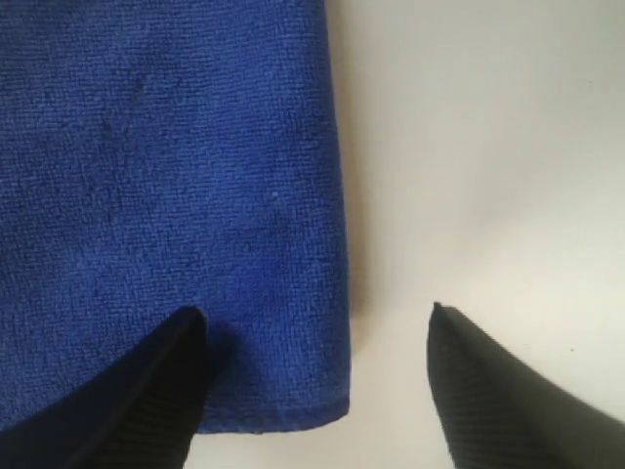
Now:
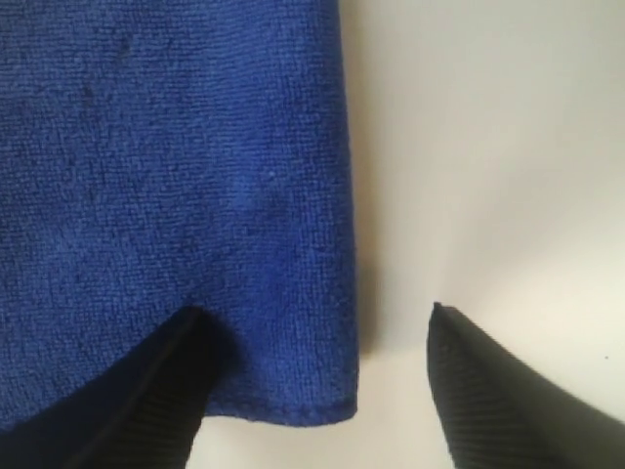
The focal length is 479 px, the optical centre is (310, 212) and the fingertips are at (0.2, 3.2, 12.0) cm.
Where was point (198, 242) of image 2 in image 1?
[204, 258]
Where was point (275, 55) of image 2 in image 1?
[277, 91]
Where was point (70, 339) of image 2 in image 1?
[89, 349]
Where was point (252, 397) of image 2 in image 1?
[258, 410]
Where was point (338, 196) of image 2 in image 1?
[336, 212]
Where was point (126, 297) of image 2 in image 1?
[140, 308]
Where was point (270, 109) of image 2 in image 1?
[273, 137]
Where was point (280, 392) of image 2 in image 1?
[291, 399]
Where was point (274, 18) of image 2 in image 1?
[276, 59]
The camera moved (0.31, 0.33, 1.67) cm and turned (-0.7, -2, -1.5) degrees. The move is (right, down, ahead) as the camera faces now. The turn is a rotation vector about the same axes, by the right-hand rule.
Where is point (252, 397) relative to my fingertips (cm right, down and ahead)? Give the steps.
Same point in image 1: (258, 410)
Lens distortion: small
Without the rotation = (258, 410) rotated by (0.7, 2, 1.5) degrees = (270, 401)
Parallax in x = 270 − 252 = 18 px
Pixels from centre = 270 − 310 = -40 px
Depth = (focal length × move right − pixels from centre × move ahead) ÷ parallax = (479 × 0.31 − (-40) × 1.67) ÷ 18 = (148.49 − (-66.8)) ÷ 18 = 215.29 ÷ 18 = 12.0 cm
Right of the camera = (x − centre x) × depth ÷ focal length = (252 − 310) × 12.0 ÷ 479 = -1.5 cm
Down from the camera = (y − centre y) × depth ÷ focal length = (397 − 212) × 12.0 ÷ 479 = 4.6 cm
Offset = (right, down, depth) − fingertips = (-1.5, 4.6, 12.0) − (0.2, 3.2, 12.0) = (-1.7, 1.4, 0.0) cm
Between the fingers? maybe
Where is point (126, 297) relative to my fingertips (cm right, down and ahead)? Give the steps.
Same point in image 1: (140, 308)
Lens distortion: small
Without the rotation = (140, 308) rotated by (0.7, 2, 1.5) degrees = (157, 297)
Parallax in x = 157 − 126 = 31 px
Pixels from centre = 157 − 310 = -153 px
Depth = (focal length × move right − pixels from centre × move ahead) ÷ parallax = (479 × 0.31 − (-153) × 1.67) ÷ 31 = (148.49 − (-255.51)) ÷ 31 = 404 ÷ 31 = 13.0 cm
Right of the camera = (x − centre x) × depth ÷ focal length = (126 − 310) × 13.0 ÷ 479 = -5.0 cm
Down from the camera = (y − centre y) × depth ÷ focal length = (297 − 212) × 13.0 ÷ 479 = 2.3 cm
Offset = (right, down, depth) − fingertips = (-5.0, 2.3, 13.0) − (0.2, 3.2, 12.0) = (-5.2, -0.9, 1.0) cm
Between the fingers? no
